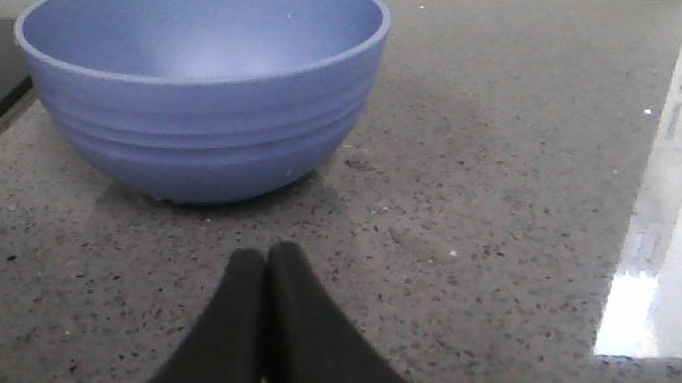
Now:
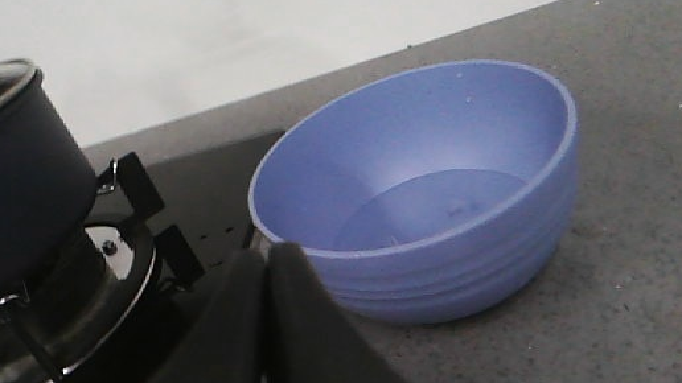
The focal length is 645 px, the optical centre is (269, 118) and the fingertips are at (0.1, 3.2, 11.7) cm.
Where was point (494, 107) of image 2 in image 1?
[312, 29]
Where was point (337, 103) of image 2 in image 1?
out of view
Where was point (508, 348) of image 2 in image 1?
[252, 242]
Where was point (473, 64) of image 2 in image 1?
out of view
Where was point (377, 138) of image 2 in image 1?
[183, 27]
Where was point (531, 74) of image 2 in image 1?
out of view
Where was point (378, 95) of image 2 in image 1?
out of view
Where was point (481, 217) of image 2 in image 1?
[269, 72]
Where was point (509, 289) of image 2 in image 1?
[274, 180]
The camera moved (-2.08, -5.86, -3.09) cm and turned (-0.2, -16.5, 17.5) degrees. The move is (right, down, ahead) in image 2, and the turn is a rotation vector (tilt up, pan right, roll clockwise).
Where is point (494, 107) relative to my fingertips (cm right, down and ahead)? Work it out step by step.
In image 1: (312, 29)
Lens distortion: small
Corrected for the turn = (312, 29) rotated by (0.2, 16.5, -17.5) degrees = (473, -17)
Disparity in y = -17 - 107 = -124 px
Pixels from centre = -17 - 118 = -135 px
Depth = (focal length * move down - pixels from centre * move ahead) / disparity = (645 * (-5.86) - (-135) * (-3.09)) / (-124) = (-3779.7 - 417.15) / (-124) = -4196.85 / (-124) = 33.8 cm
Right of the camera = (x - centre x) * depth / focal length = (494 - 269) * 33.8 / 645 = 11.8 cm
Down from the camera = (y - centre y) * depth / focal length = (107 - 118) * 33.8 / 645 = -0.6 cm
From the fingertips = (right, down, depth) - fingertips = (11.8, -0.6, 33.8) - (0.1, 3.2, 11.7) = (11.7, -3.8, 22.1) cm
Between the fingers? no
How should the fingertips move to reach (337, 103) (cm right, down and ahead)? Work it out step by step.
In image 1: out of view, so can't triangulate
Depth by eye ≈ 36.2 cm
Right of the camera = (x - centre x) * depth / focal length = (337 - 269) * 36.2 / 645 = 3.8 cm
Down from the camera = (y - centre y) * depth / focal length = (103 - 118) * 36.2 / 645 = -0.8 cm
From the fingertips = (right, down, depth) - fingertips = (3.8, -0.8, 36.2) - (0.1, 3.2, 11.7) = (3.7, -4.0, 24.5) cm
Between the fingers? no
